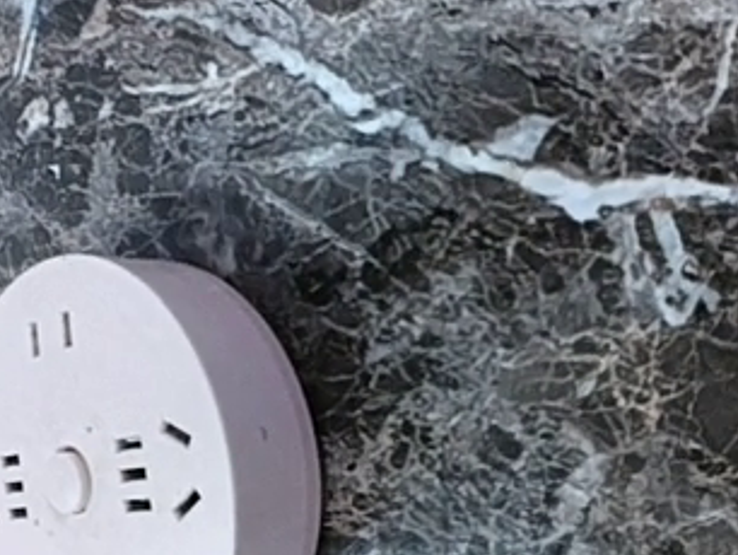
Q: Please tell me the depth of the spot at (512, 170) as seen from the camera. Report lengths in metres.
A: 0.155 metres
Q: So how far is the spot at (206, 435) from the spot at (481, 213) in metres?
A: 0.067 metres
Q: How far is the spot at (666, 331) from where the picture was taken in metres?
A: 0.137 metres
